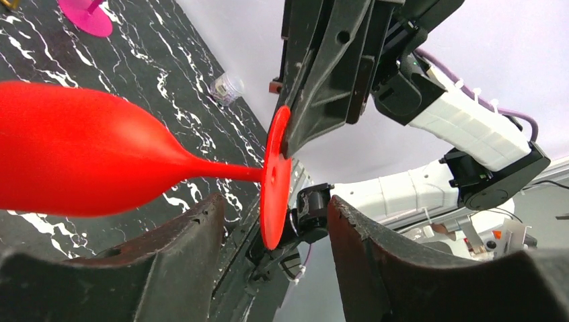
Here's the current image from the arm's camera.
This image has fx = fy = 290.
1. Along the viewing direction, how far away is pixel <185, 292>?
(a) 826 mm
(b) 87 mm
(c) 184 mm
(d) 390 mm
b
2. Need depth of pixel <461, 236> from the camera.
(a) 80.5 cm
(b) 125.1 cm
a
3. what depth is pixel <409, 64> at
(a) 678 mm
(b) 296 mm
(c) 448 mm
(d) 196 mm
b
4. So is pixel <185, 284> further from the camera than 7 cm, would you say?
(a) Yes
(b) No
a
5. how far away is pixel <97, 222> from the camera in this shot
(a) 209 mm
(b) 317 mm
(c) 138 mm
b
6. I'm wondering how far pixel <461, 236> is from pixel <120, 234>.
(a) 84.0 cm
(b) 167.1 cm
a
